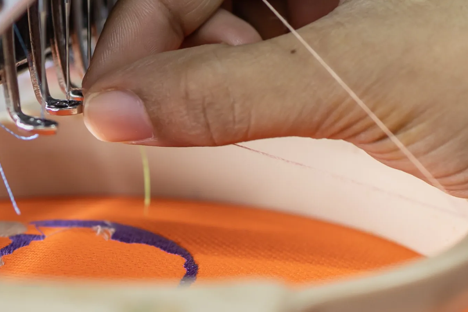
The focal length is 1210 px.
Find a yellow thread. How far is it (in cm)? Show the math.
Pixel: (146, 181)
Opposite edges: (144, 148), (147, 213)
Size in pixels = √((147 − 144)² + (213 − 148)²) = 65 px
True size ≈ 1.8 cm
Depth = focal length × true size / size in pixels = 1210 × 1.8 / 65 = 33.5 cm
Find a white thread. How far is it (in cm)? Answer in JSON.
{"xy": [341, 82], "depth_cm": 26.9}
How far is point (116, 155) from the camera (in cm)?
33.3
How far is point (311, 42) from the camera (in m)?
0.271
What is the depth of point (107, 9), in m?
0.323
